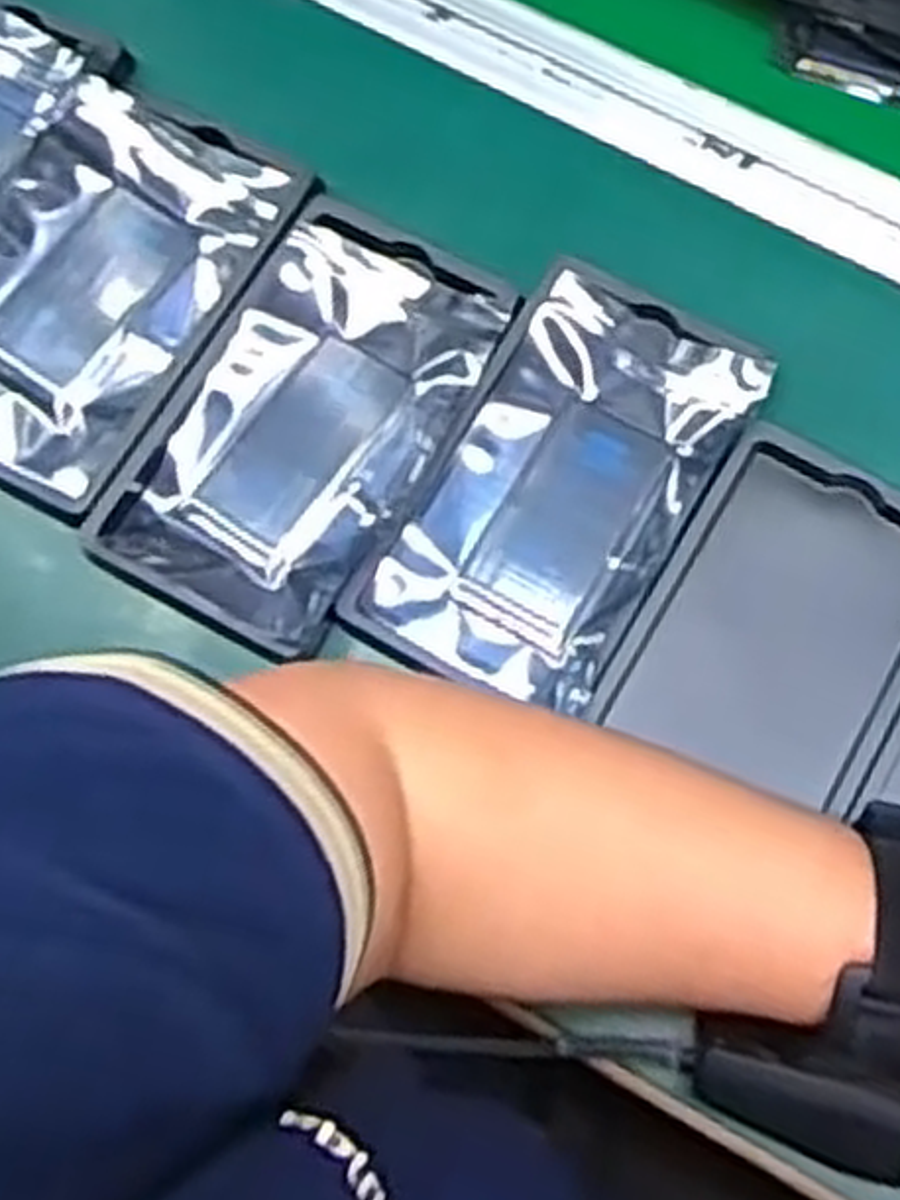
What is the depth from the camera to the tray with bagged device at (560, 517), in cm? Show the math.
Opposite edges: (661, 303), (447, 677)
Real size parallel to the image plane ~ 15.6 cm
Apparent size = sqrt((661 - 447)**2 + (677 - 303)**2) = 431 px
Focal length ~ 1460 px
Depth = focal length * real size / apparent size = 1460 * 15.6 / 431 = 52.8 cm
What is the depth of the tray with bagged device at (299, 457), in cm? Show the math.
Opposite edges: (424, 246), (185, 610)
Real size parallel to the image plane ~ 15.8 cm
Apparent size = sqrt((424 - 185)**2 + (610 - 246)**2) = 435 px
Depth = focal length * real size / apparent size = 1460 * 15.8 / 435 = 53.0 cm
